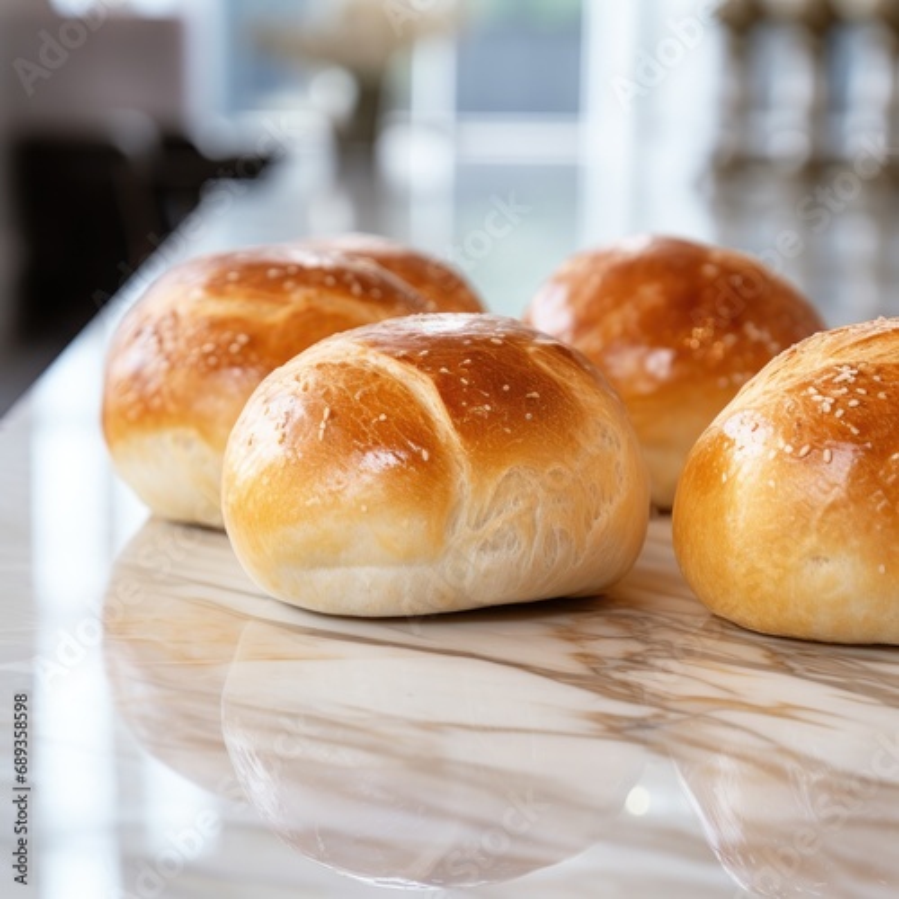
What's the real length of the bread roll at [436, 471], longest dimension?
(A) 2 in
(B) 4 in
(B) 4 in
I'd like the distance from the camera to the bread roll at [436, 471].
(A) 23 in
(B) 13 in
(A) 23 in
